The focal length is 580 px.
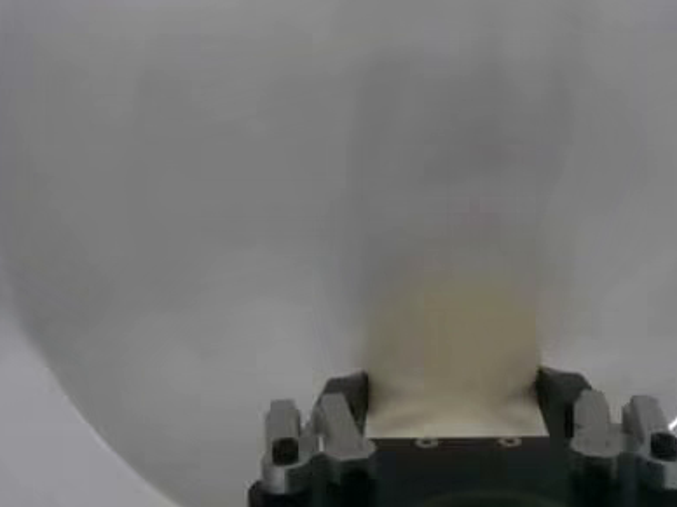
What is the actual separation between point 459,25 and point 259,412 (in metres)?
0.170

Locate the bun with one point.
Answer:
[451, 340]

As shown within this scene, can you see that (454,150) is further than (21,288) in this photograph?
Yes

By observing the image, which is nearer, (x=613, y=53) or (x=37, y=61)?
(x=37, y=61)

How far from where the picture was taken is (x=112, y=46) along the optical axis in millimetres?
206

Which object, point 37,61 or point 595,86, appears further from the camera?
point 595,86

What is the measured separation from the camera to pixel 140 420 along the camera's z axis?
0.219 metres

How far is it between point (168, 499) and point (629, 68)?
25.2cm

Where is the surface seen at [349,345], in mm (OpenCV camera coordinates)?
(5, 38, 243)

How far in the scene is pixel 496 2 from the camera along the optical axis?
221 millimetres

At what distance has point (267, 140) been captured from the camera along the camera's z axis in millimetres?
221

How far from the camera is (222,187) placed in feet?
0.722

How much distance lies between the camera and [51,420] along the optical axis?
22.9 cm

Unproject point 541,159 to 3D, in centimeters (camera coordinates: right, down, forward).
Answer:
(8.5, -3.9, 23.0)

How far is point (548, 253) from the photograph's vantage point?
23.3cm

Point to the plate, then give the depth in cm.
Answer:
(217, 234), 22.1 cm

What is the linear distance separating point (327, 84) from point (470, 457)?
143mm

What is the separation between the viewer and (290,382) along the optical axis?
0.755 feet

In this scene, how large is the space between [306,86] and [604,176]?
5.11 inches
